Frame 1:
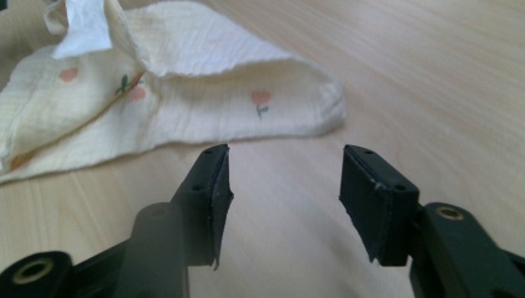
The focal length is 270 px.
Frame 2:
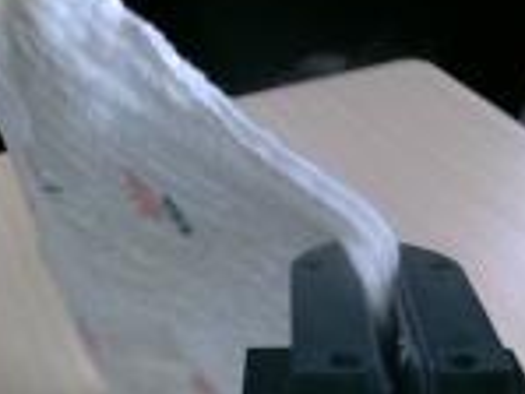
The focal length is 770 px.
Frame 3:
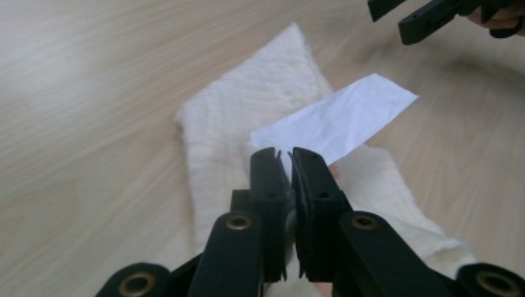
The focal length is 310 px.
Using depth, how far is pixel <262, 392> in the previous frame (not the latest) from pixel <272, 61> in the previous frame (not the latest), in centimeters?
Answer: distance from pixel <262, 392> in the previous frame (not the latest) to pixel <272, 61> in the previous frame (not the latest) is roughly 117.5 cm
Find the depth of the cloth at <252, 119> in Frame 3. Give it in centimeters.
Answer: From the lens, the cloth at <252, 119> in Frame 3 is about 20.4 cm away.
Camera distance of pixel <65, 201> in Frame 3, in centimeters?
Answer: The camera is separated from pixel <65, 201> in Frame 3 by 15.8 cm.
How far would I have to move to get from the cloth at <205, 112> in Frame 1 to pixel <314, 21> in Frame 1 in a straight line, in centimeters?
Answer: A straight line from the cloth at <205, 112> in Frame 1 to pixel <314, 21> in Frame 1 would be 12.3 cm long.
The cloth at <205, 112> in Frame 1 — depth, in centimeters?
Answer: Along the camera's viewing axis, the cloth at <205, 112> in Frame 1 is 18.8 cm out.
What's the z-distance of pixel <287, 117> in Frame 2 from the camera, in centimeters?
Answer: In camera coordinates, pixel <287, 117> in Frame 2 has a depth of 70.2 cm.
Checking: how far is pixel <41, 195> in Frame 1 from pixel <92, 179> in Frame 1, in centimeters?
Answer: The straight-line distance between pixel <41, 195> in Frame 1 and pixel <92, 179> in Frame 1 is 3.5 cm.
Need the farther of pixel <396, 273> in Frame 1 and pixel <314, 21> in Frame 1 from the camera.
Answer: Comparing how far pixel <396, 273> in Frame 1 and pixel <314, 21> in Frame 1 are from the camera, the farther is pixel <314, 21> in Frame 1.
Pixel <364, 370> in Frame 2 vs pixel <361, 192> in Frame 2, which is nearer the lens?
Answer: Between pixel <364, 370> in Frame 2 and pixel <361, 192> in Frame 2, the one more in the foreground is pixel <364, 370> in Frame 2.
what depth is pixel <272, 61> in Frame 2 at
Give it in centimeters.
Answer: The distance from the camera to pixel <272, 61> in Frame 2 is 123.2 cm.
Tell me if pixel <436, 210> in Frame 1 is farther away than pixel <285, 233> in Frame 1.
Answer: no
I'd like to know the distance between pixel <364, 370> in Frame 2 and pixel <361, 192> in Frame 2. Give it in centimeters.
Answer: The 3D distance between pixel <364, 370> in Frame 2 and pixel <361, 192> in Frame 2 comes to 54.2 cm.
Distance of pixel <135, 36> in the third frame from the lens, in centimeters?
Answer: The estimated depth of pixel <135, 36> in the third frame from the camera is 25.8 cm.
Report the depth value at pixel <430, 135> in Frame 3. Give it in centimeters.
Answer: As far as I can tell, pixel <430, 135> in Frame 3 is 25.3 cm from the camera.
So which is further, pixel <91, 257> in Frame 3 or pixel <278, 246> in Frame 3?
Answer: Out of pixel <91, 257> in Frame 3 and pixel <278, 246> in Frame 3, the one further from the camera is pixel <91, 257> in Frame 3.
